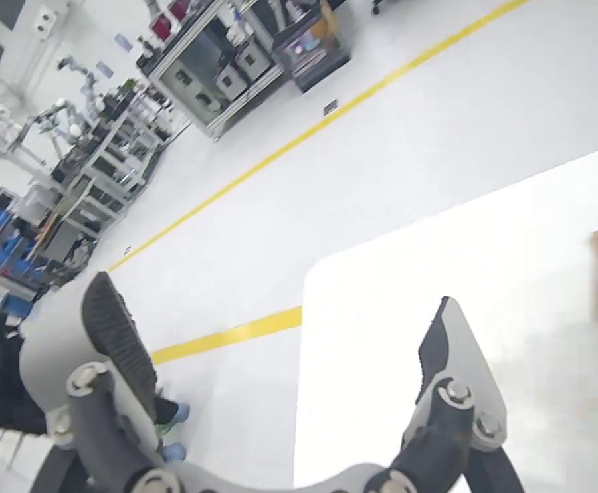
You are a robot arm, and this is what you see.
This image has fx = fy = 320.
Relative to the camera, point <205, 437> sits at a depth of 53 inches.
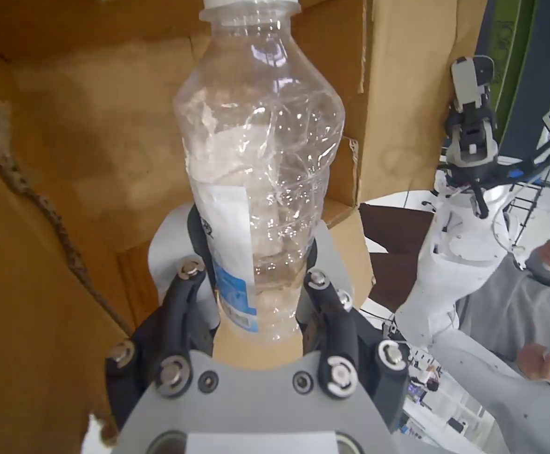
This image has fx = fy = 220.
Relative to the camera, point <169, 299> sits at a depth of 3 inches.
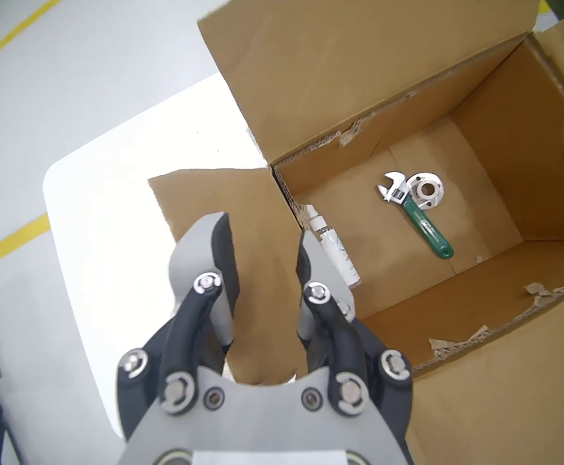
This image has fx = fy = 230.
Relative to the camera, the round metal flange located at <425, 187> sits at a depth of 14 inches.
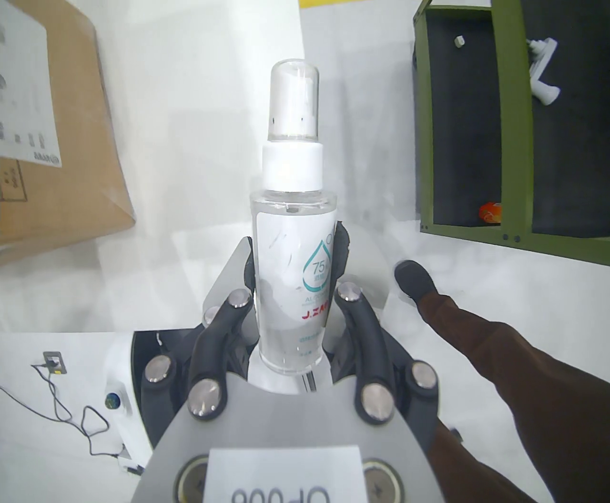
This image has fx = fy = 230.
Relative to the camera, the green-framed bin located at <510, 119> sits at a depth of 14 inches.
